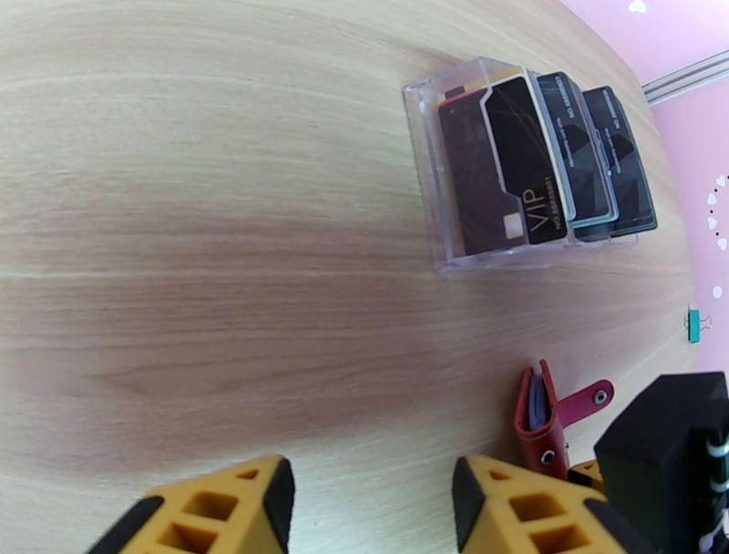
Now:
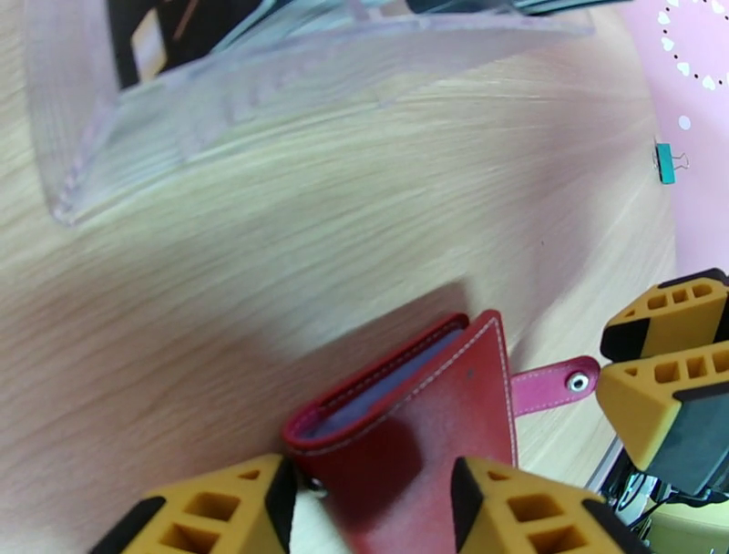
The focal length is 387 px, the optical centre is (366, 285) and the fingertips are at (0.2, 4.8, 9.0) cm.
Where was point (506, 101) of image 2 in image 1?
[592, 272]
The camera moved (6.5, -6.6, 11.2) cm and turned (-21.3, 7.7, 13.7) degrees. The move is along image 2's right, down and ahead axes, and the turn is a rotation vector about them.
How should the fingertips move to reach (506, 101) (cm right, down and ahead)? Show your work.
Same point in image 1: (592, 272)
Lens distortion: too large to triangulate
Depth: about 14.2 cm
Right of the camera: about 6.0 cm
Down from the camera: about -7.8 cm
Offset = (right, down, depth) - fingertips = (6.0, -7.8, 14.2) - (0.2, 4.8, 9.0) = (5.8, -12.6, 5.2) cm
Between the fingers? no
